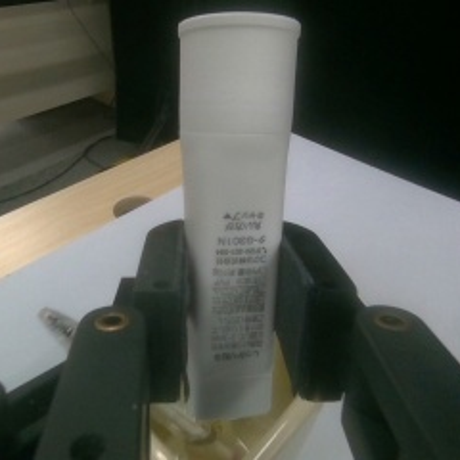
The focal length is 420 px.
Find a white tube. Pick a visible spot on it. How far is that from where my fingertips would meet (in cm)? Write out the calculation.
Where the fingertips would meet: at (223, 257), depth ~ 11.4 cm
White tube: at (236, 45), depth ~ 7.8 cm
Ahead = object depth - fingertip depth = 7.8 - 11.4 = -3.6 cm
Right of the fingertips ~ 0.0 cm
Down from the fingertips ~ -4.2 cm
Distance = sqrt(ahead**2 + right**2 + down**2) = sqrt((-3.6)**2 + 0.0**2 + (-4.2)**2) = 5.5 cm
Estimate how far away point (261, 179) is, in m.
0.087
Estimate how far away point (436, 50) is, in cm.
70.1
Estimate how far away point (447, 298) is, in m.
0.340
